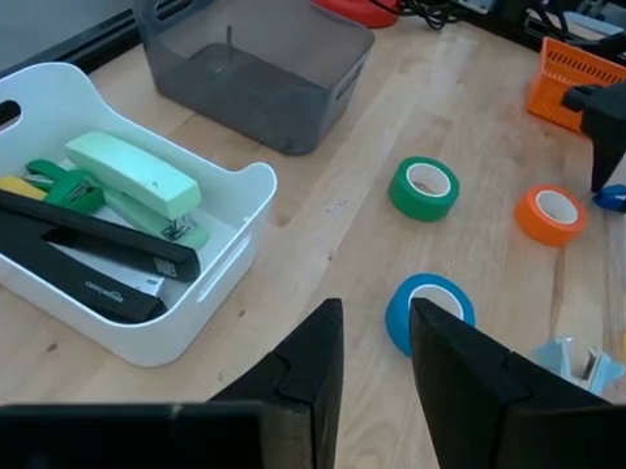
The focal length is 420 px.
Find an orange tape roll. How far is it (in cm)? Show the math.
Pixel: (549, 214)
Edges: (527, 192), (572, 237)
Span in pixels = sqrt((572 - 527)^2 + (237 - 192)^2) = 64 px
True span ≈ 5.9 cm
Depth = focal length * true span / span in pixels = 420 * 5.9 / 64 = 38.7 cm
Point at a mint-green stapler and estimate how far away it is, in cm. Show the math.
Pixel: (153, 194)
Edges: (65, 146), (194, 220)
Span in pixels = sqrt((194 - 65)^2 + (220 - 146)^2) = 149 px
True span ≈ 10.3 cm
Depth = focal length * true span / span in pixels = 420 * 10.3 / 149 = 29.0 cm
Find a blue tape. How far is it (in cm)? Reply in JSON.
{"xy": [419, 280], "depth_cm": 31.6}
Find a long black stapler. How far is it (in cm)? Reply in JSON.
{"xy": [16, 223], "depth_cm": 26.2}
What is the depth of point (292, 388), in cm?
6.2
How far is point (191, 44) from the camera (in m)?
0.450
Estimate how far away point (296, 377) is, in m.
0.066
